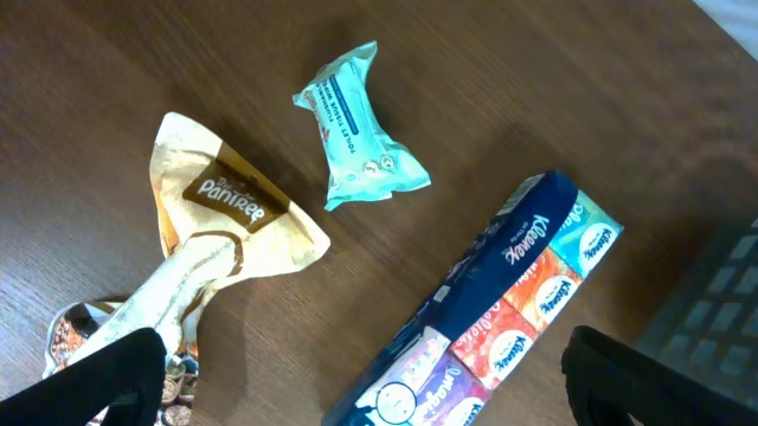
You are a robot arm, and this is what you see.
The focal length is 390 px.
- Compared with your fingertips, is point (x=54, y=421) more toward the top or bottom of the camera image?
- Point (x=54, y=421) is closer to the bottom edge than the fingertips.
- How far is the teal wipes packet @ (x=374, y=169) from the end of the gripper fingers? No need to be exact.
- Distance from the claw tips to the teal wipes packet is estimated at 20 cm.
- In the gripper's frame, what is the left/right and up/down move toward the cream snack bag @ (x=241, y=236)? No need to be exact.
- The in-plane displacement from the gripper axis to the cream snack bag @ (x=241, y=236) amounts to 10 cm to the left and 6 cm down.
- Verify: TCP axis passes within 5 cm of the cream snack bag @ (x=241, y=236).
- no
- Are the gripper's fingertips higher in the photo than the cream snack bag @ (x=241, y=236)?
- No.
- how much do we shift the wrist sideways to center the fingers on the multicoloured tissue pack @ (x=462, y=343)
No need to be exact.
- The left/right displacement of the multicoloured tissue pack @ (x=462, y=343) relative to the tool tip is 6 cm to the right.
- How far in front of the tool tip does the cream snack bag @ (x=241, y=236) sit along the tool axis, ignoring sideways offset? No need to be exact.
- The forward offset of the cream snack bag @ (x=241, y=236) from the gripper's fingertips along the approach axis is 17 cm.
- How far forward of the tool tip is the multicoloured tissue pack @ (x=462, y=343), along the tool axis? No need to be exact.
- The approach depth from the fingertips to the multicoloured tissue pack @ (x=462, y=343) is about 13 cm.
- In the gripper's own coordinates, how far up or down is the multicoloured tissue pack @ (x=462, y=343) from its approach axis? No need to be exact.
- The up/down move of the end effector in its own frame that lines it up with the multicoloured tissue pack @ (x=462, y=343) is 13 cm down.
